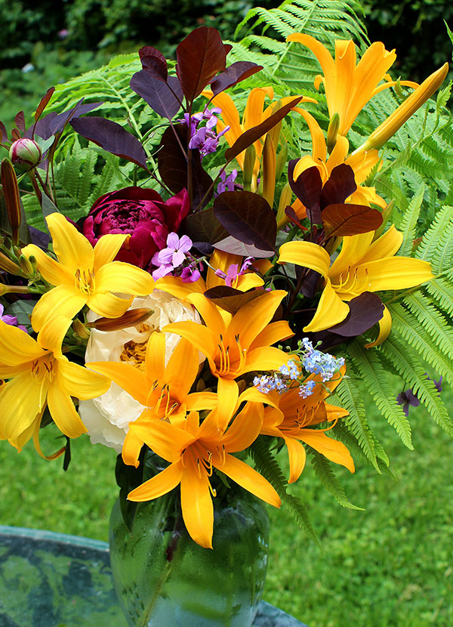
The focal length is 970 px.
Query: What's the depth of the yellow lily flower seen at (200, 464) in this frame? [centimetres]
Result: approx. 74.7 cm
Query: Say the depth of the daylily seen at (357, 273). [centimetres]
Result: approx. 75.4 cm
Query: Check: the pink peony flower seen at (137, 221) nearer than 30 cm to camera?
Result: nope
